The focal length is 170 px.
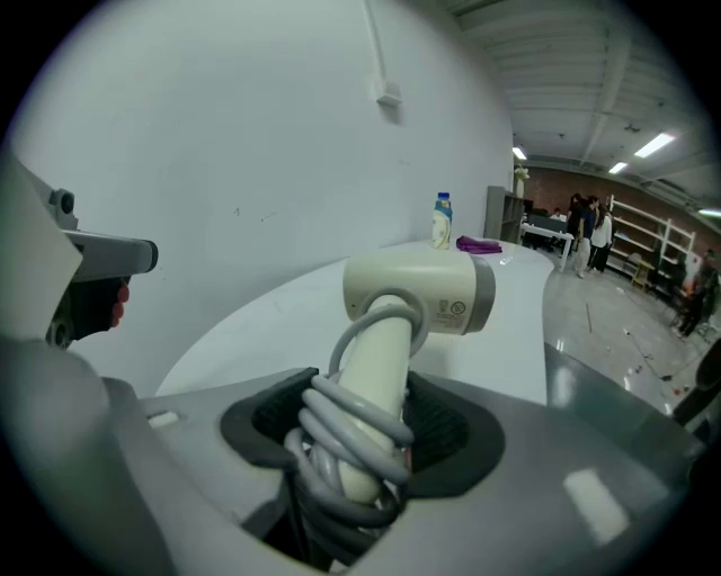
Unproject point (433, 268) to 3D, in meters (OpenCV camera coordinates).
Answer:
(0.052, -0.013, 0.118)

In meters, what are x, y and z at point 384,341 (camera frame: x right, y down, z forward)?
(0.013, 0.033, 0.098)

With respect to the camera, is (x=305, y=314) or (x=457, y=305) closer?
(x=457, y=305)

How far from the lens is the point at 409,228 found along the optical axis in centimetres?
70.2

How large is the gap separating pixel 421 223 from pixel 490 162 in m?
1.000

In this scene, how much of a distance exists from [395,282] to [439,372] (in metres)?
0.143

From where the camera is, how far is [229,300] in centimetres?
40.9

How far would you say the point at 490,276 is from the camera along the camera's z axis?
0.115 m

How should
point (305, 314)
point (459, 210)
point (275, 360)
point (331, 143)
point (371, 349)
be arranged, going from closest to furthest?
1. point (371, 349)
2. point (275, 360)
3. point (305, 314)
4. point (331, 143)
5. point (459, 210)

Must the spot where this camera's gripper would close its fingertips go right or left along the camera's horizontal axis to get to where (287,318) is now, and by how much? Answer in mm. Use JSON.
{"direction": "left", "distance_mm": 136}

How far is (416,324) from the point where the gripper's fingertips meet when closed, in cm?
5.1

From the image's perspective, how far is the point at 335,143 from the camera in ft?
1.359

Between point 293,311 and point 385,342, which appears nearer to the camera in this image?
point 385,342

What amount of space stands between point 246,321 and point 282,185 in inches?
13.97

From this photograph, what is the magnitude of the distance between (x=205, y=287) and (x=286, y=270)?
0.236 meters

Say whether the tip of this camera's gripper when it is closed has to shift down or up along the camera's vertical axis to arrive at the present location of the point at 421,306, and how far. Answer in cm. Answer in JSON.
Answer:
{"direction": "up", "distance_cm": 3.9}

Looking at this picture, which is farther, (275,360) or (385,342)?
(275,360)

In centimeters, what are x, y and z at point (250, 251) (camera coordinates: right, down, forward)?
(-30.2, -9.4, 40.6)

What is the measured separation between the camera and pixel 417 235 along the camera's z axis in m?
0.746

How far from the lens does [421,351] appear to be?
0.705 ft

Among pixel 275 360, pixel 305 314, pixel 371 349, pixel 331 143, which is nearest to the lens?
pixel 371 349

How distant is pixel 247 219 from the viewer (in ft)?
1.226

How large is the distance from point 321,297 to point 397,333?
0.284 metres

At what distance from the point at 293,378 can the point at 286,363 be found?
157 millimetres

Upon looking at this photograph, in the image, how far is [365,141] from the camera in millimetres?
458

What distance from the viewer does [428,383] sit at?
0.268ft

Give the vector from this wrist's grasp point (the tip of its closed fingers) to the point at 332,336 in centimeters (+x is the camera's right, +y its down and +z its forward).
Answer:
(-3.9, 2.7, 15.1)
